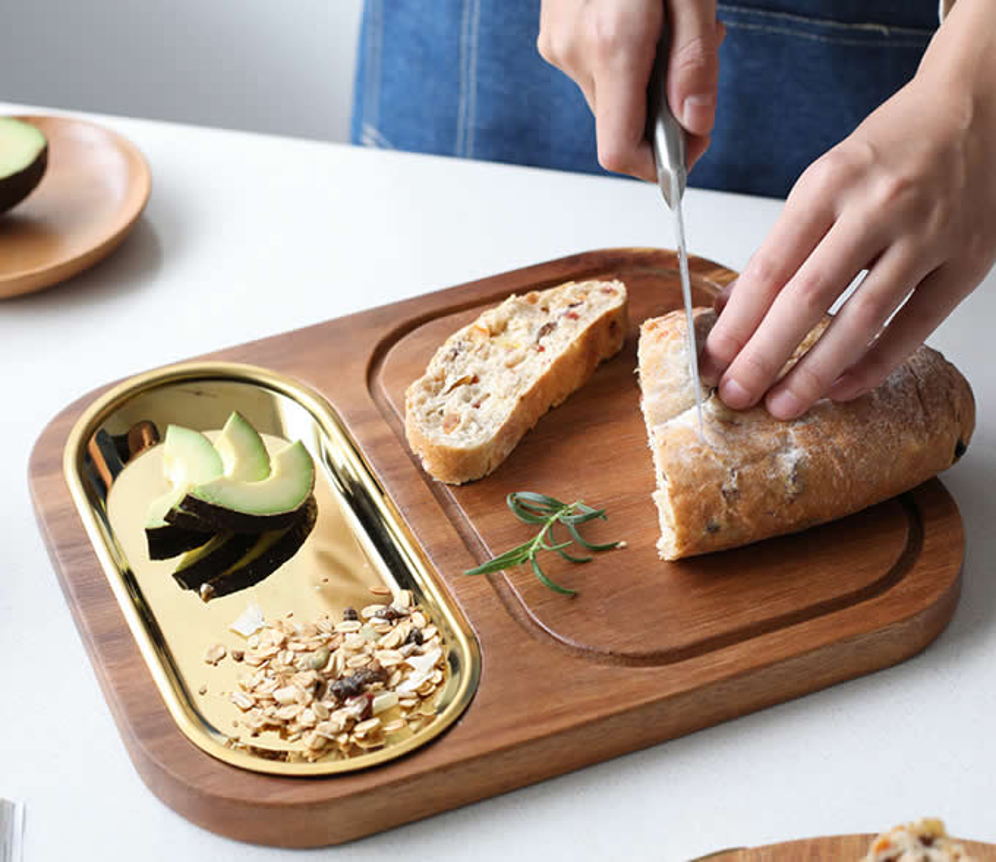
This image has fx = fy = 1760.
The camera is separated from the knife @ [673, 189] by 677 millimeters.
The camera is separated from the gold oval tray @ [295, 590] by 696 millimeters.
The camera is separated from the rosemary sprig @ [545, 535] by 701 millimeters.
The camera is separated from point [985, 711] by 656 millimeters.
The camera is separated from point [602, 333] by 779 millimeters.
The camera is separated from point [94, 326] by 842 millimeters.
